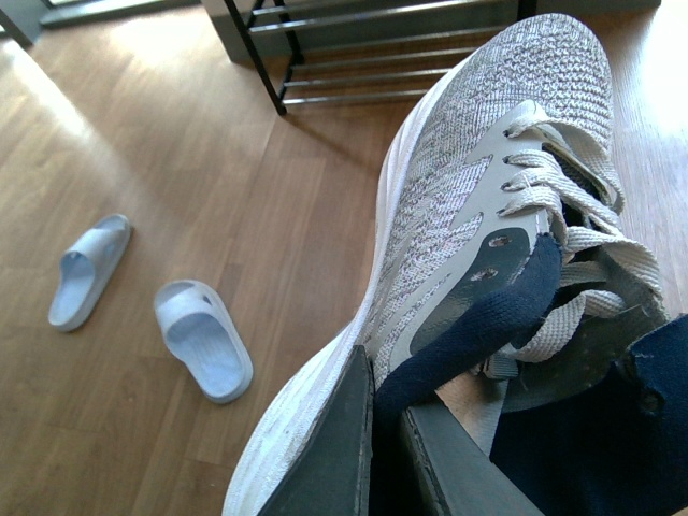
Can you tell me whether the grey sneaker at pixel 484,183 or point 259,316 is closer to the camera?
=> the grey sneaker at pixel 484,183
